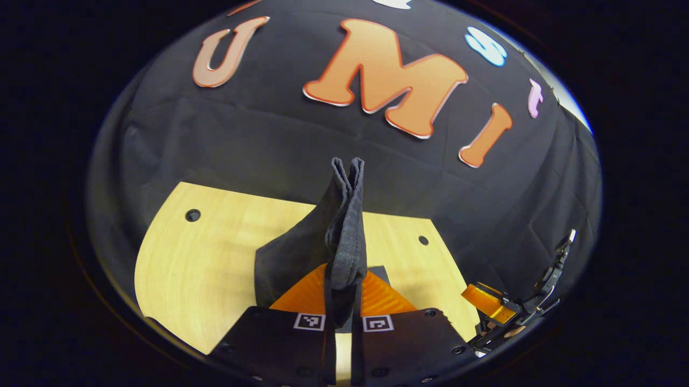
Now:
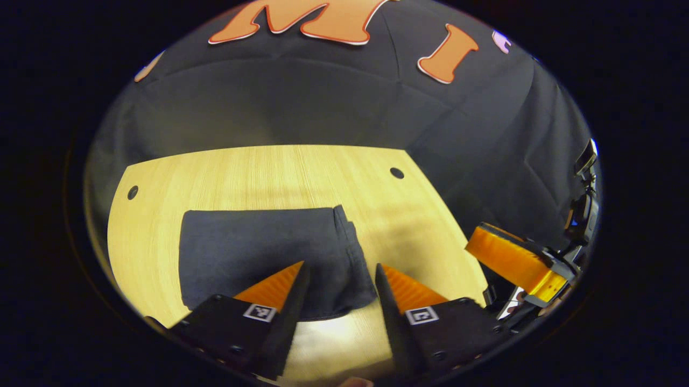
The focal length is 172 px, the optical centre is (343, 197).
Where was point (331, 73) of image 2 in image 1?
[396, 163]
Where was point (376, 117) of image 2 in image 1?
[418, 198]
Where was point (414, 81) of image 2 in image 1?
[452, 168]
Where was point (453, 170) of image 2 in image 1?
[466, 234]
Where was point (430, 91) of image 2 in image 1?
[462, 174]
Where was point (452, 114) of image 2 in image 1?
[473, 194]
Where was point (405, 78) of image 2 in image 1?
[446, 166]
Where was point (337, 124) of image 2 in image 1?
[388, 200]
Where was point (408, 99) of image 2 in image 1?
[444, 186]
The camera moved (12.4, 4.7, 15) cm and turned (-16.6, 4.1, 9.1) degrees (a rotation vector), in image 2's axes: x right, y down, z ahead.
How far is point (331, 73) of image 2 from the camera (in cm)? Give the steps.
Match in image 1: (396, 163)
Lens distortion: too large to triangulate
Depth: about 30.1 cm
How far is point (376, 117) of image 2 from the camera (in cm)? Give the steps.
Match in image 1: (418, 198)
Lens distortion: too large to triangulate
Depth: about 43.1 cm
